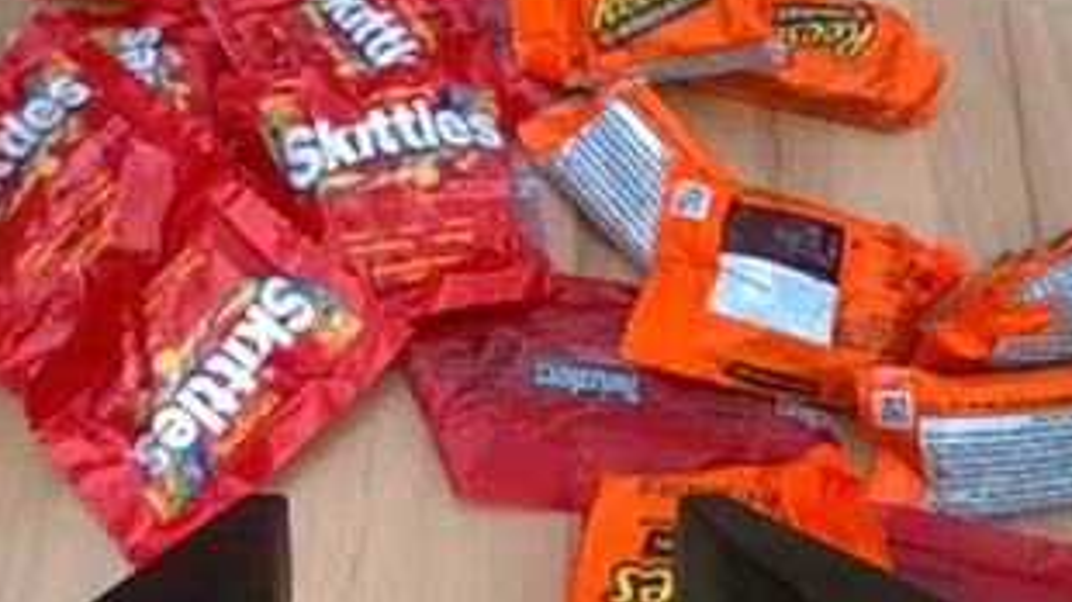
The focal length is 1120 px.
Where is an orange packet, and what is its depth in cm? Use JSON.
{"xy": [1001, 444], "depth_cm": 24.8}
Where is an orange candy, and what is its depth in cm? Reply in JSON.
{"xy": [855, 74], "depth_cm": 29.7}
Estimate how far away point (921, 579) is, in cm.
24.5
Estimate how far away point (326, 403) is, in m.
0.265
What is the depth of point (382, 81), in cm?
28.8
